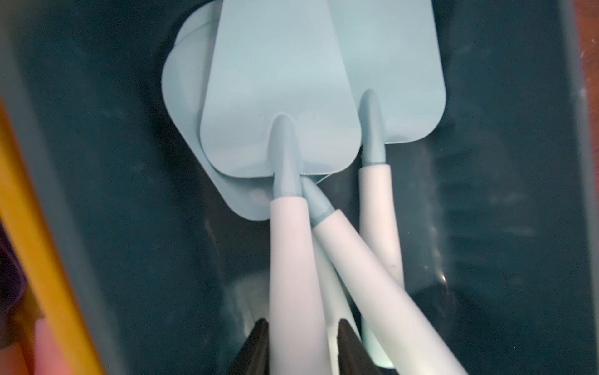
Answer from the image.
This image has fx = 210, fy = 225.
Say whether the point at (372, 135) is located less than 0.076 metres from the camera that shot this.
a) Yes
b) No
b

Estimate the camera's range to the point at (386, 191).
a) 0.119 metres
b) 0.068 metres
a

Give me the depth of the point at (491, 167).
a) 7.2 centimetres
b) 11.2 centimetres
b

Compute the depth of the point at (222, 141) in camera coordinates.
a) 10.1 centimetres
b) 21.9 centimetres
a

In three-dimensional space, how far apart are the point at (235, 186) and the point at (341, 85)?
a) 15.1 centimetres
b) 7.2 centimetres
b

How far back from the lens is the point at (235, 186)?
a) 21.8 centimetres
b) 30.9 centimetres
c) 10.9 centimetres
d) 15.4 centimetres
c

